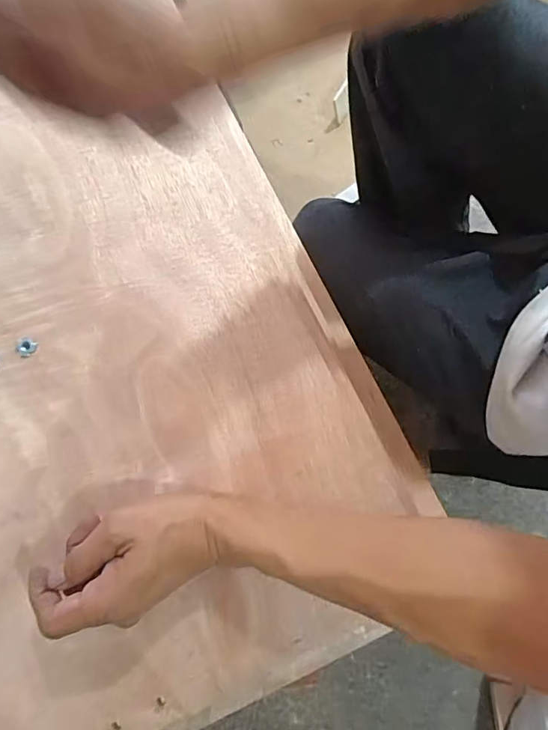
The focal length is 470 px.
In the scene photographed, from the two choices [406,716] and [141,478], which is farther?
[406,716]

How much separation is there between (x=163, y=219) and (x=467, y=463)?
43.0 centimetres

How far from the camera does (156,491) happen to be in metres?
0.377

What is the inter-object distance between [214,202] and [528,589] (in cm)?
37.8

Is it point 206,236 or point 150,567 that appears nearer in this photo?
point 150,567

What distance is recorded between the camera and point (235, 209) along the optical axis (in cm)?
43.7

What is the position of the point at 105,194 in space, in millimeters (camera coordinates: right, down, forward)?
(-160, -161, 441)

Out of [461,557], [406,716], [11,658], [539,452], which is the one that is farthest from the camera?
[406,716]

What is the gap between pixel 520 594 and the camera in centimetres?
25.6

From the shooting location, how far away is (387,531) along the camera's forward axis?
307 mm

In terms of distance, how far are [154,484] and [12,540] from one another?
119mm

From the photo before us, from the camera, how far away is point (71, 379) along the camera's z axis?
0.403 meters

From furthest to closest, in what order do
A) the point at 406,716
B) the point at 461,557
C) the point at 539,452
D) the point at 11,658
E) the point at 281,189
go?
1. the point at 281,189
2. the point at 406,716
3. the point at 539,452
4. the point at 11,658
5. the point at 461,557

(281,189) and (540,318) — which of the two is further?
(281,189)

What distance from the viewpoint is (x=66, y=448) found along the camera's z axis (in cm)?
39.2

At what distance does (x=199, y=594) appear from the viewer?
1.216ft

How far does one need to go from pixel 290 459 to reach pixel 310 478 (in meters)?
0.021

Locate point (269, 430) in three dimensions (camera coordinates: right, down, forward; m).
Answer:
(-0.004, 0.053, 0.391)

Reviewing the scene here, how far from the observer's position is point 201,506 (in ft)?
1.090

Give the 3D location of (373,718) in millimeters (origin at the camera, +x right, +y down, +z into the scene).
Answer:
(132, 465, 639)

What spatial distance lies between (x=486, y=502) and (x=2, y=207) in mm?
716

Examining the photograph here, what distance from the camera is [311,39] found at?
246 millimetres

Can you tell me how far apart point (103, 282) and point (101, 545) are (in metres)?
0.225
